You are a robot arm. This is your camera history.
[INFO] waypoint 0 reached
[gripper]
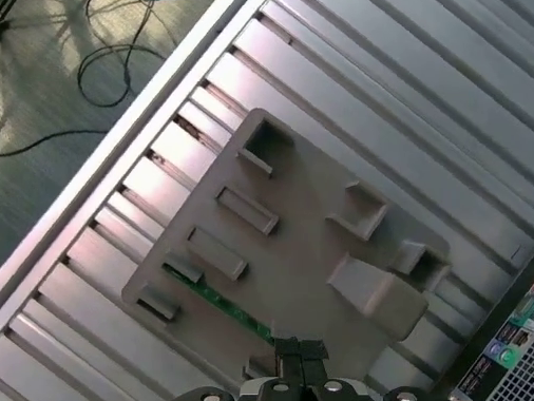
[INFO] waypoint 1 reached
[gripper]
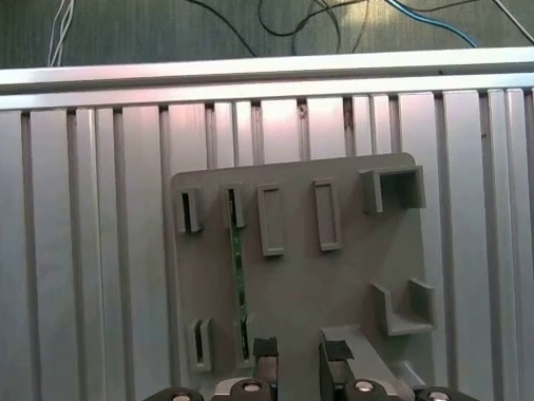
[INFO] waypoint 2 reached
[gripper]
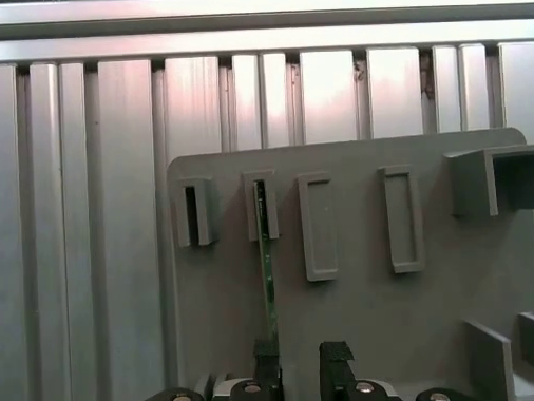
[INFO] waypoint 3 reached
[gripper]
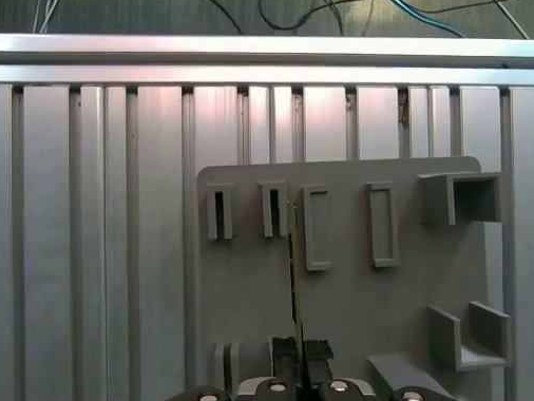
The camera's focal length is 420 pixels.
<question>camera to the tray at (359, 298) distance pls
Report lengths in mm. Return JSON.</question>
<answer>{"result_mm": 297}</answer>
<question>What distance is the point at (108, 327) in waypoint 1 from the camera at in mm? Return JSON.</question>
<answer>{"result_mm": 358}</answer>
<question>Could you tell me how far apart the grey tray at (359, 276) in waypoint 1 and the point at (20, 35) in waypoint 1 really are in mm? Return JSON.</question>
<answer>{"result_mm": 1279}</answer>
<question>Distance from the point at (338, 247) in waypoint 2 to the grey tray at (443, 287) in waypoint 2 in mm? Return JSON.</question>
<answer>{"result_mm": 65}</answer>
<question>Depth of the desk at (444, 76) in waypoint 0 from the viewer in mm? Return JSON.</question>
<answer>{"result_mm": 377}</answer>
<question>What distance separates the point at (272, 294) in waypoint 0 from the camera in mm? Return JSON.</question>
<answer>{"result_mm": 364}</answer>
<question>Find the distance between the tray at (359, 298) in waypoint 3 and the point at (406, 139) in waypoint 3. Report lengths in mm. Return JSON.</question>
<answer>{"result_mm": 123}</answer>
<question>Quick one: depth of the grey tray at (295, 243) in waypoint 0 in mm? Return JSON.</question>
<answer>{"result_mm": 365}</answer>
